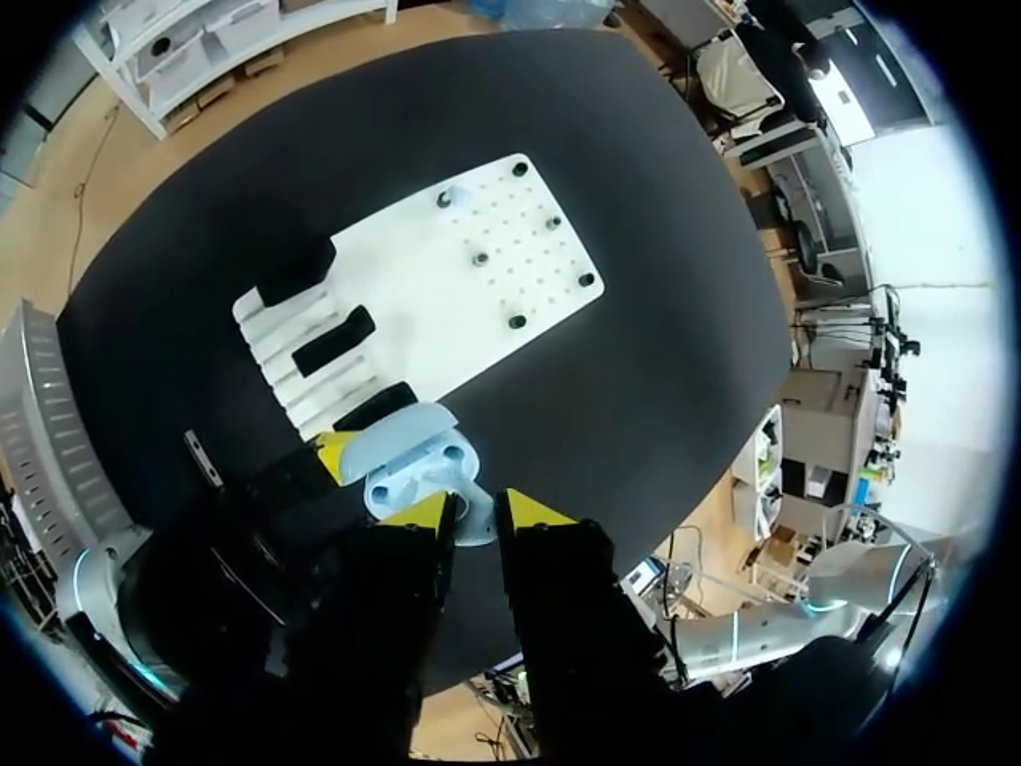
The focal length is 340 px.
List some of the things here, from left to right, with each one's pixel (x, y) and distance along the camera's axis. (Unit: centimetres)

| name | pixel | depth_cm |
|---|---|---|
| white plastic board | [455, 276] | 26.4 |
| white storage bin | [756, 513] | 120.6 |
| white storage bin | [760, 458] | 121.6 |

